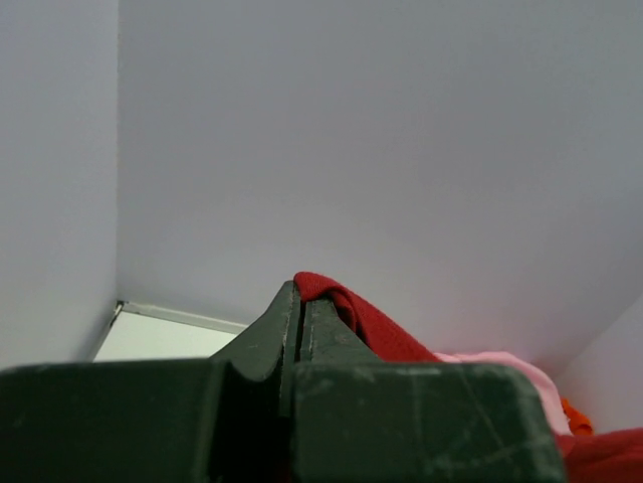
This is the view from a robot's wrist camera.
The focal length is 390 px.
Am I right that the point at [30, 177] is closer to the camera than the point at [161, 92], or not? Yes or no?
Yes.
How far into the scene is the point at [465, 307], counting from the camera? Round it. Use a full sentence.
The camera's distance to the point at [465, 307] comes out to 94cm.
Tell me the distance between the point at [161, 92] and the point at [196, 129]. Round it. Use a full sentence.
The direct distance between the point at [161, 92] and the point at [196, 129] works out to 8cm.
How far off is the point at [580, 328] from whoever took this picture? Round it. Use a full sentence.
Looking through the camera, the point at [580, 328] is about 99cm away.
What's the depth of the point at [196, 129] in this frame? Round it. Use a full sentence.
From where the picture was taken, the point at [196, 129] is about 68cm away.
Let me know the depth of the point at [315, 105]. Round it. Use a full sentence.
The estimated depth of the point at [315, 105] from the camera is 66cm.
For this image, determine the depth of the point at [65, 292]. Round it. Use a full sentence.
The point at [65, 292] sits 63cm from the camera.
